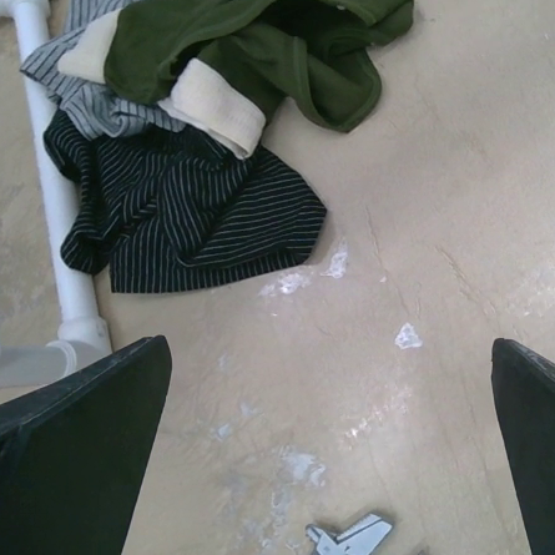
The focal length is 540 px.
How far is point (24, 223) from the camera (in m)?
0.459
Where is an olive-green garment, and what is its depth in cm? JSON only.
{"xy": [283, 34], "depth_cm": 35.3}
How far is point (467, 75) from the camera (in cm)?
37.6
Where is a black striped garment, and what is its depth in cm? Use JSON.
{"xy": [198, 218], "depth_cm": 38.2}
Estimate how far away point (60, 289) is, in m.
0.400
